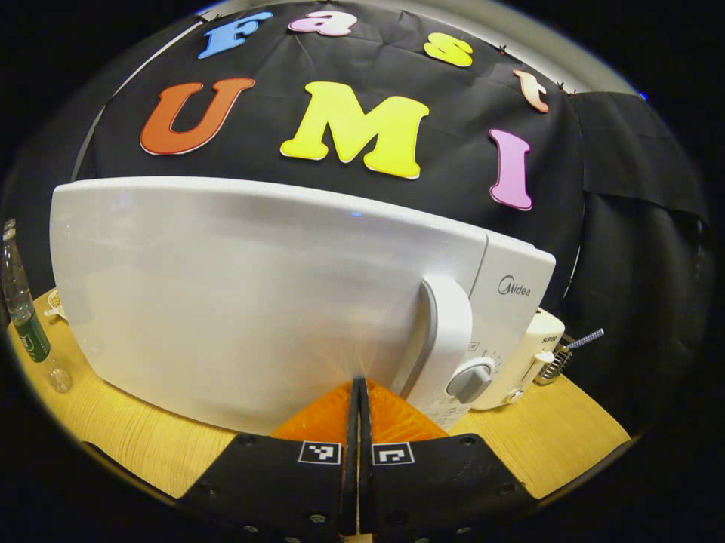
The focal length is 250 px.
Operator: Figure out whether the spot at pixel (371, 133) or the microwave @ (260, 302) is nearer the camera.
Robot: the microwave @ (260, 302)
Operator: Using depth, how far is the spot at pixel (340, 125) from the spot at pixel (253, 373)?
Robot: about 57.2 cm
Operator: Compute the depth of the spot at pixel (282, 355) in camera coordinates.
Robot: about 12.5 cm
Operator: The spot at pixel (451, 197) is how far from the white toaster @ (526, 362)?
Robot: about 46.2 cm
